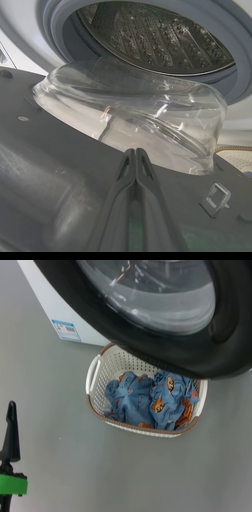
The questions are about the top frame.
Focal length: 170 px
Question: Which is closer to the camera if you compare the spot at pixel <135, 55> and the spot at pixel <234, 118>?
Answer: The spot at pixel <234, 118> is nearer the lens.

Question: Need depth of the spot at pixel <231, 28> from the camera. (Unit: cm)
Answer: Close to 13.3 centimetres.

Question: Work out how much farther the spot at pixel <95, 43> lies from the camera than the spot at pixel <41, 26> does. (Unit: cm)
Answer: Roughly 12.7 centimetres farther from the camera.

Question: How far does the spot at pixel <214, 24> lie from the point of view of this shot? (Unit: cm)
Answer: 13.3 centimetres or so.

